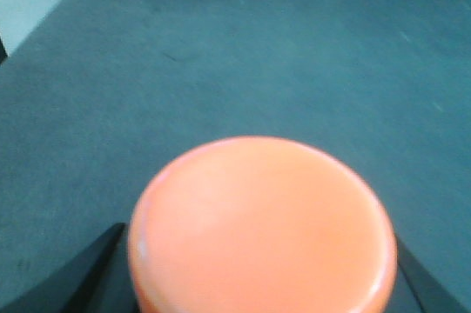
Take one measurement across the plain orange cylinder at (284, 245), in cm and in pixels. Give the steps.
True size ≈ 5.0 cm
Endpoints: (128, 245), (394, 245)
Apparent size = 394 - 128 = 266 px
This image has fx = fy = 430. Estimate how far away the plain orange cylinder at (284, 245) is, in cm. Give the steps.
Depth = focal length * true size / apparent size = 430 * 5.0 / 266 = 8.1 cm
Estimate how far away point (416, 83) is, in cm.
43.4
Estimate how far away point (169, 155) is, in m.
0.348
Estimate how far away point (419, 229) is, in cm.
31.5
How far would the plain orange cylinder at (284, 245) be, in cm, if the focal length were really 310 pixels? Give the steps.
Depth = focal length * true size / apparent size = 310 * 5.0 / 266 = 5.8 cm
